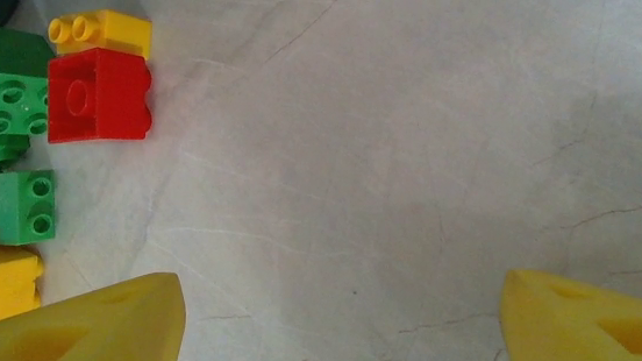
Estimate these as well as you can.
Operator: Tearing strips off a print of this image starting at its top, which of the red lego at pixel (99,85) or the yellow lego at pixel (99,28) is torn away first?
Robot: the yellow lego
Operator: Suppose the yellow lego at pixel (99,28) and a cup placed at the exact middle of the image trade positions. Which way does the cup travel, right or left?
Robot: left
Operator: If the image centre were the origin and the x-axis pointed left, would the yellow lego at pixel (99,28)'s x value be negative or positive?
Robot: positive
